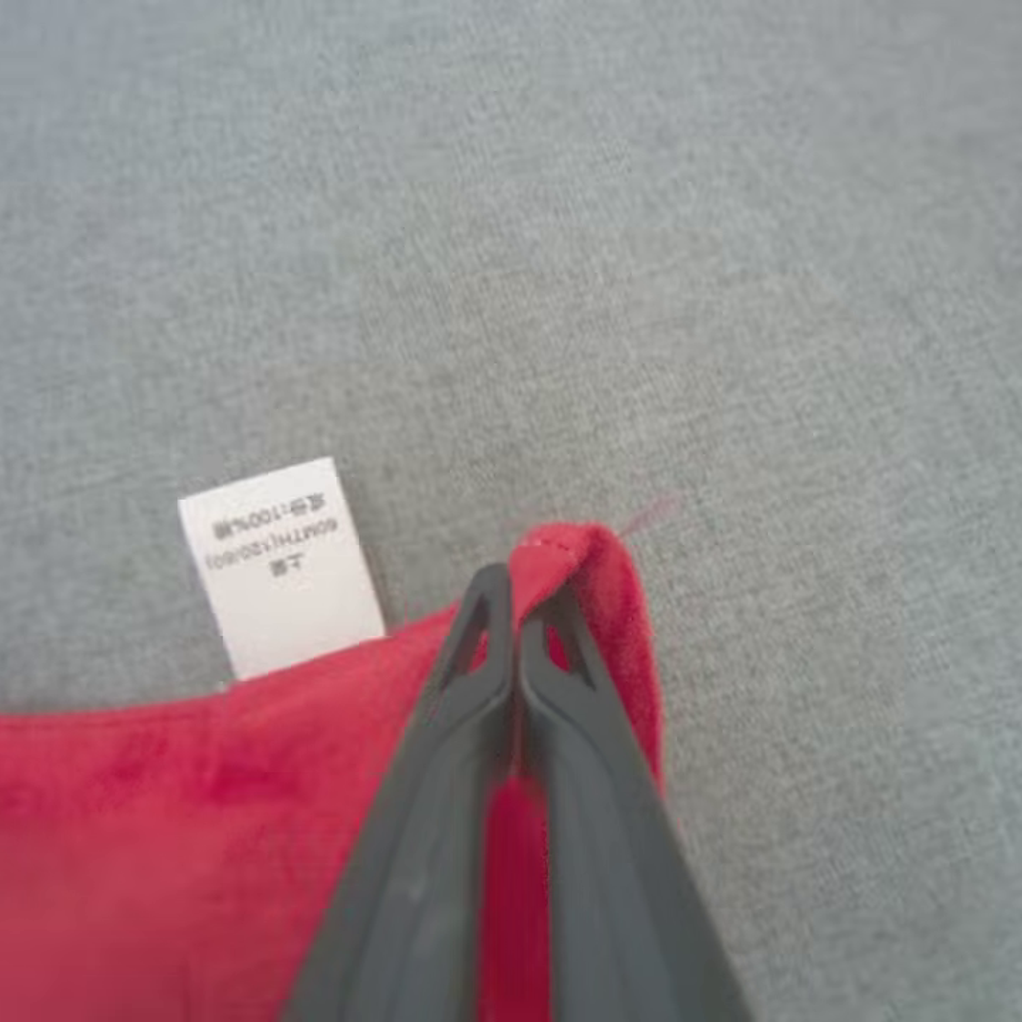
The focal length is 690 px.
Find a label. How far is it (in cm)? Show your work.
Location: (273, 537)
Opposite edges: (206, 591), (359, 543)
Apparent size = √((359 − 206)² + (591 − 543)²) = 160 px
True size ≈ 3.1 cm
Depth = focal length × true size / apparent size = 690 × 3.1 / 160 = 13.4 cm
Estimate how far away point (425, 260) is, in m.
0.16
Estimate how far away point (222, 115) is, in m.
0.17
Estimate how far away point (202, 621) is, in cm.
13.2
